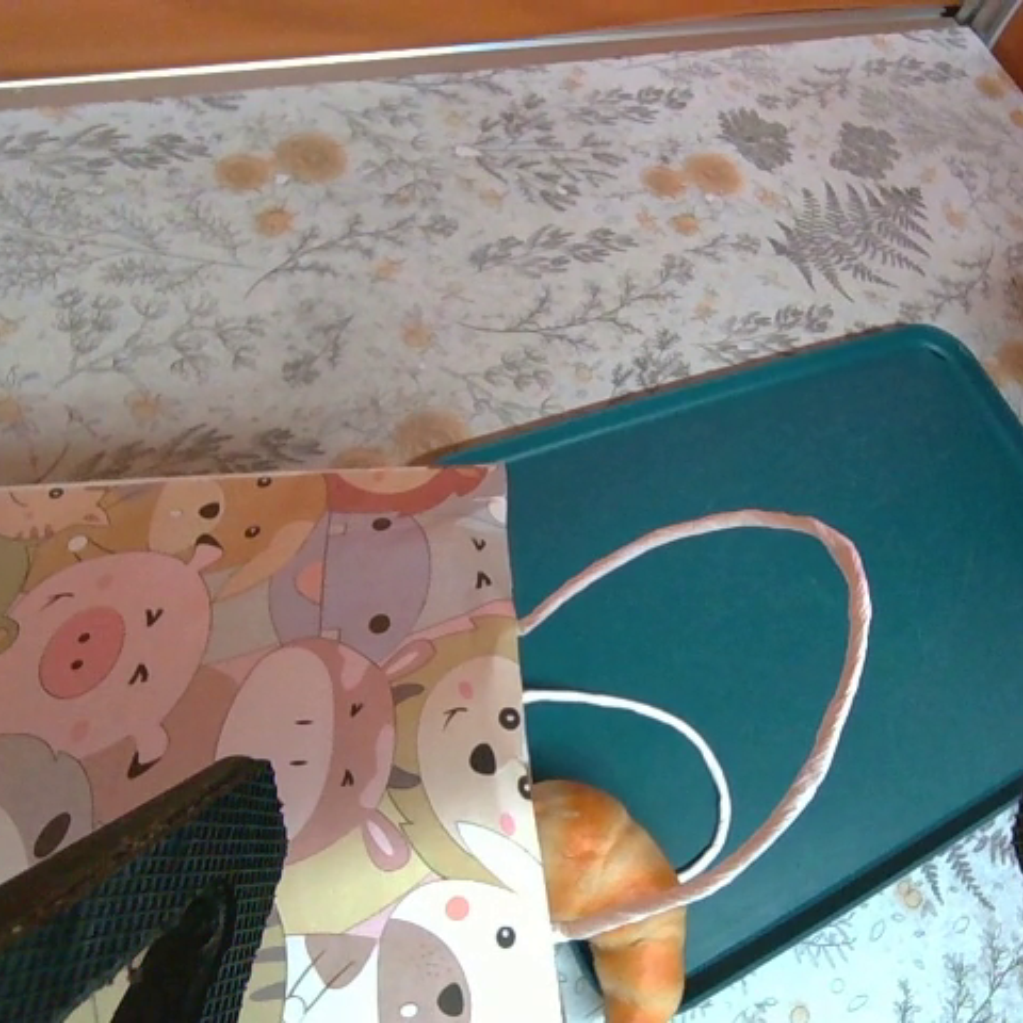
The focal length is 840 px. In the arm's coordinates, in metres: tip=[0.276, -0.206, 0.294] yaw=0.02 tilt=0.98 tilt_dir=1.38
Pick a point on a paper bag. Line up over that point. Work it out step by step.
Paper bag: at (209, 683)
Going straight down, the gripper lands at: (514, 868)
Error right in the image: about -0.075 m
Error up in the image: about 0.042 m
Image right, in the arm's axes = (cos(yaw), sin(yaw)) = (cos(0.02), sin(0.02)) = (1.000, 0.020)
Image up, in the arm's axes = (-sin(yaw), cos(yaw)) = (-0.020, 1.000)
Move = error right * image right + error up * image up = -0.075 * (1.000, 0.020) + 0.042 * (-0.020, 1.000) = (-0.076, 0.041) m
Goal = tip + move = (0.276, -0.206) + (-0.076, 0.041) = (0.200, -0.165) m
Distance to move = sqrt((-0.076)^2 + 0.041^2) = 0.086 m
Lined up before the move (within 0.02 m)? 0.086 >= 0.02, so no
